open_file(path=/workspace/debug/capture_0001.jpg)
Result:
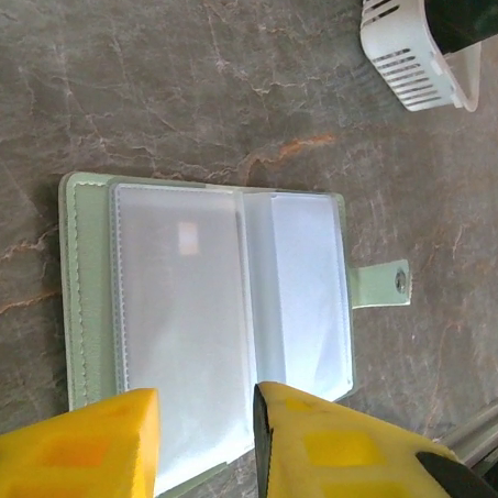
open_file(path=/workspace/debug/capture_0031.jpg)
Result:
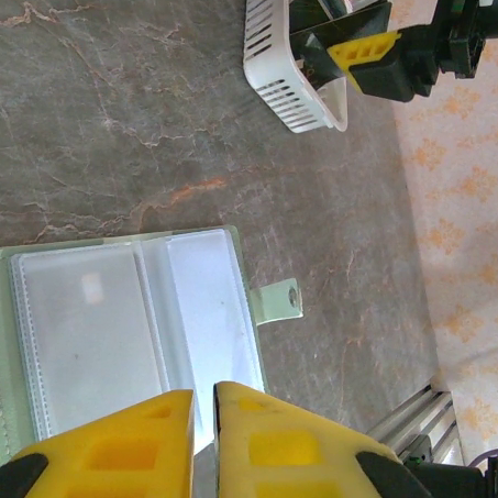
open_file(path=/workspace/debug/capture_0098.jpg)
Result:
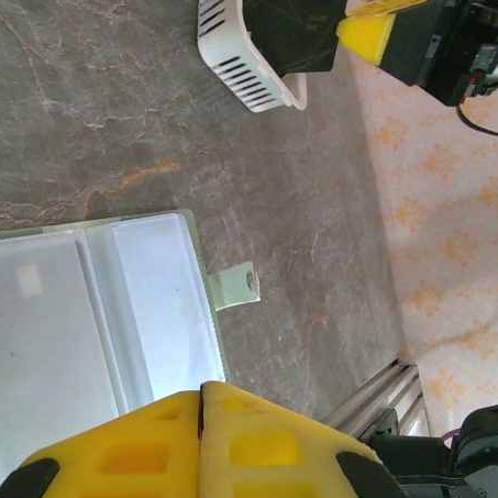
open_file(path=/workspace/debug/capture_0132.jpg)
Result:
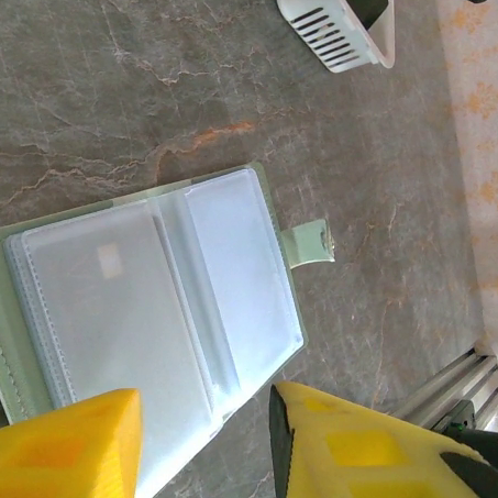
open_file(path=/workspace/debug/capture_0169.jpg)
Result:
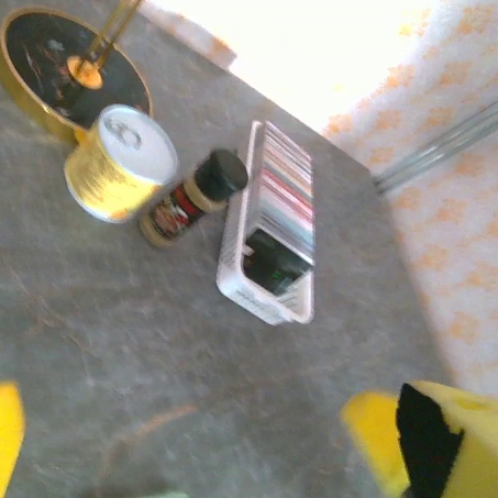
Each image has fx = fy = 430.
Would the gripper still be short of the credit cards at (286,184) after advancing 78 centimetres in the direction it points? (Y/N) N
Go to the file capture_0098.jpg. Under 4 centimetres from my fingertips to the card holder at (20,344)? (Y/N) N
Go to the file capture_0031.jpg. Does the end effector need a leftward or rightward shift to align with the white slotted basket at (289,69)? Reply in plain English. Right for the white slotted basket at (289,69).
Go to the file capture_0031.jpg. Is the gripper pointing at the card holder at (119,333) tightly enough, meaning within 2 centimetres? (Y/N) N
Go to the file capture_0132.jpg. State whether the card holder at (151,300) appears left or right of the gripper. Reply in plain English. My answer: left.
